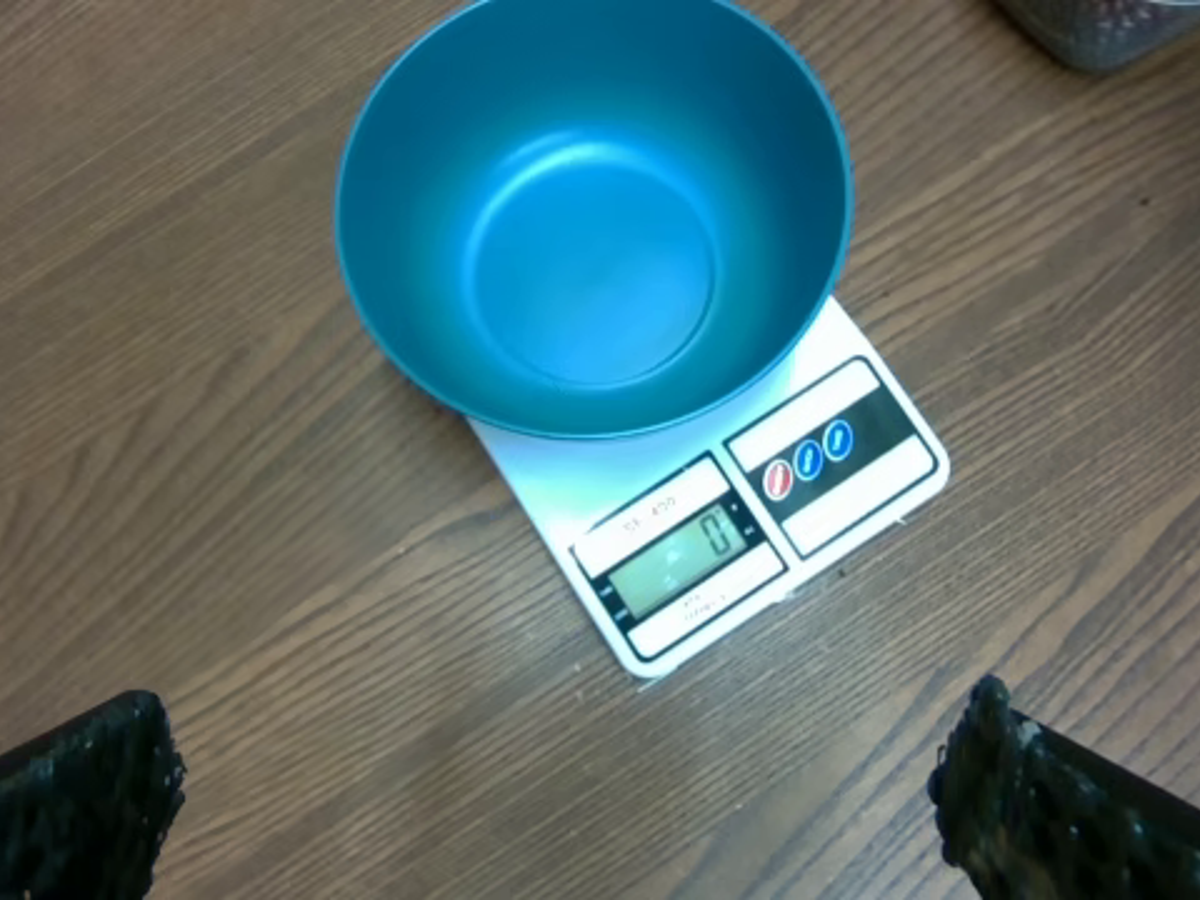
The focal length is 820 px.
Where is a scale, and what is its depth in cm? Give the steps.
Position in the image: (701, 513)
Edges: (556, 557), (876, 353)
Apparent size = sqrt((876 - 556)^2 + (557 - 353)^2) = 379 px
Actual size ≈ 15.2 cm
Depth = focal length * actual size / apparent size = 820 * 15.2 / 379 = 32.9 cm
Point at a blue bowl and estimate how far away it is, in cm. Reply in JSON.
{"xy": [596, 188], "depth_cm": 33.4}
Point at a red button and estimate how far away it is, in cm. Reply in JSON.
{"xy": [778, 476], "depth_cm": 31.9}
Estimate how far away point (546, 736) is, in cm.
31.9
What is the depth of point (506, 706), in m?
0.32
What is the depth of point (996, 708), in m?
0.09
